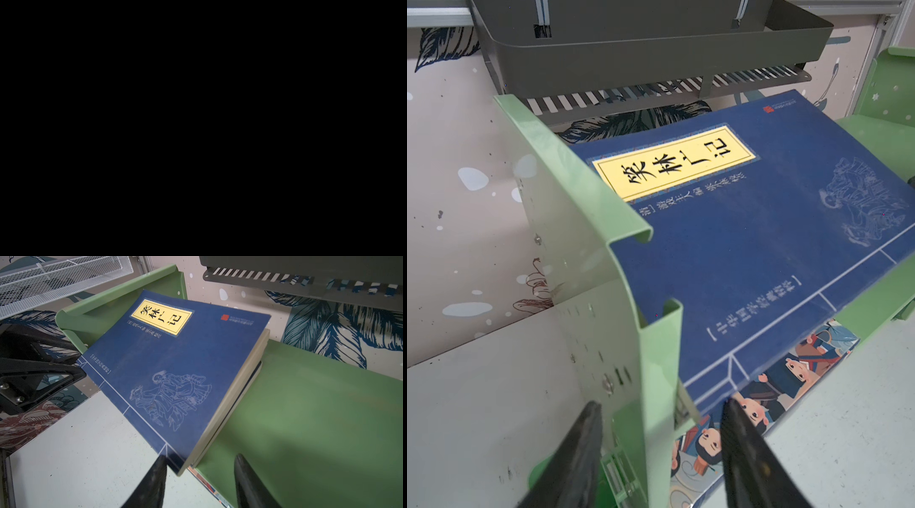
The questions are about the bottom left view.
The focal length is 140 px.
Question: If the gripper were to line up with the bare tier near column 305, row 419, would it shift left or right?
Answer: Right

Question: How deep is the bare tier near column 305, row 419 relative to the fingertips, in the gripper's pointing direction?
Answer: 1.8 in

